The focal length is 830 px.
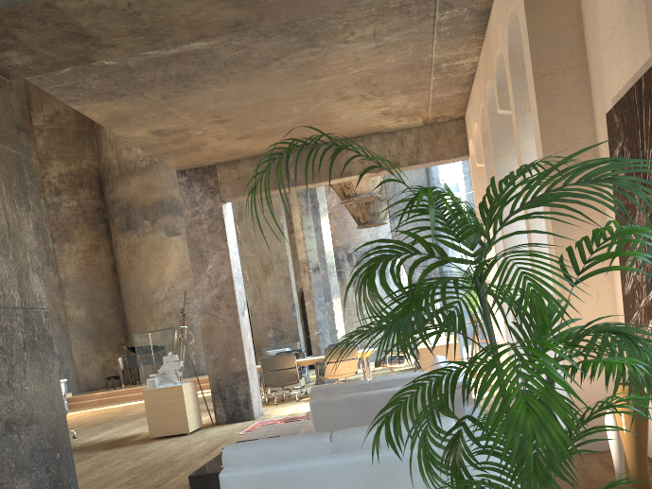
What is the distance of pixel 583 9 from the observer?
630cm

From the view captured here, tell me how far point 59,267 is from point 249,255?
10.2 meters

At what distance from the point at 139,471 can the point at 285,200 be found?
62.2 ft

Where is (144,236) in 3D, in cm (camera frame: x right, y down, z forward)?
(-578, -23, 2673)

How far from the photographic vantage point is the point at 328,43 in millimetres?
8351

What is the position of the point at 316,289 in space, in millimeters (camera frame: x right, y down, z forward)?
(-211, 1005, 18550)

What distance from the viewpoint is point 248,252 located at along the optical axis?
19619mm

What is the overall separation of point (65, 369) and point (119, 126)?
59.0ft

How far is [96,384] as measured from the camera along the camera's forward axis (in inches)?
1060

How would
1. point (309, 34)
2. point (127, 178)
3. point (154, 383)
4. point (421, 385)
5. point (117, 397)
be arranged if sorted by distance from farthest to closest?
point (127, 178)
point (117, 397)
point (154, 383)
point (309, 34)
point (421, 385)

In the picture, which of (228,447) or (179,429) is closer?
(228,447)

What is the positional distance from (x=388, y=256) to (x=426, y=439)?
64cm

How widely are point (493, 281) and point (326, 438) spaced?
5.17ft

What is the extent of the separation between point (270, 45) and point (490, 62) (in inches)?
87.0

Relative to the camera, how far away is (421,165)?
12.5 m

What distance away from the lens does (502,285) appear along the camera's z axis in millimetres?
2438

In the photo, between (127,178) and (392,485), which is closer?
(392,485)

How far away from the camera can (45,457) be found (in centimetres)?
542

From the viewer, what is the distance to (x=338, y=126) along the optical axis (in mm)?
11616

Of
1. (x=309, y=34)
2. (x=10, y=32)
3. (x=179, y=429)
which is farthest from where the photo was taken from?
(x=179, y=429)

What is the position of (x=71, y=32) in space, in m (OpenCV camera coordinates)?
(-1.60, -1.30, 5.48)

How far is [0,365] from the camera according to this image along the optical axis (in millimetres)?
5095
